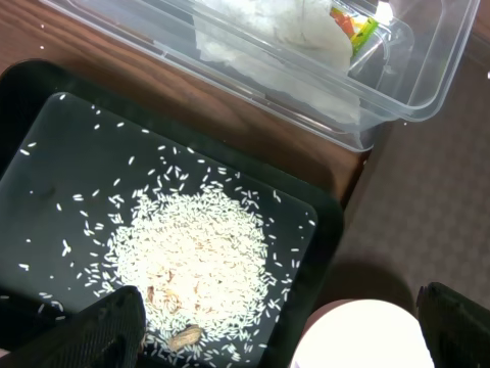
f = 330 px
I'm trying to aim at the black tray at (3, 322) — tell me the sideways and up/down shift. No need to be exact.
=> left 8 in, then down 5 in
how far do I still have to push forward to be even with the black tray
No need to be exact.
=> 4 in
